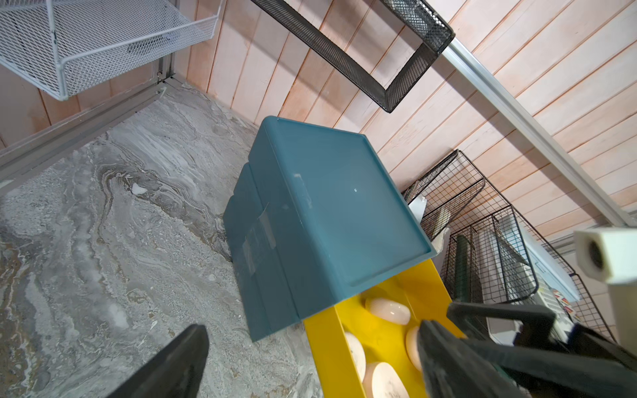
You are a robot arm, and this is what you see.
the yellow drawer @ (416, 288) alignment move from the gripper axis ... Right 145 millimeters; down 151 millimeters
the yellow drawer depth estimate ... 311 millimeters
